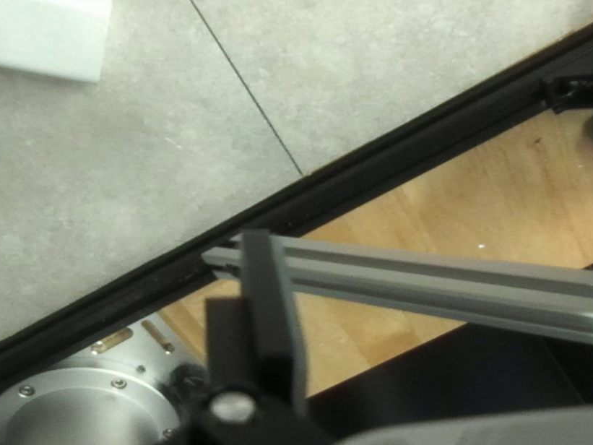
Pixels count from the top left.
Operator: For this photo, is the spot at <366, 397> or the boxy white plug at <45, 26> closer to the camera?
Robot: The boxy white plug at <45, 26> is the nearer one.
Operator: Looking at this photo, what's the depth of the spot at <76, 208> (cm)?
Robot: Approximately 39.7 cm.
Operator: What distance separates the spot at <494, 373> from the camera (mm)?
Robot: The camera is 576 mm from the spot at <494, 373>.
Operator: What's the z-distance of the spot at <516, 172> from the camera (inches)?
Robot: 17.0 in from the camera.
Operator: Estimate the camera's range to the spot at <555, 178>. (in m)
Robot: It's 0.438 m away.
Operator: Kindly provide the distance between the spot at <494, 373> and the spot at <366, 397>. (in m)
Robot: 0.095 m
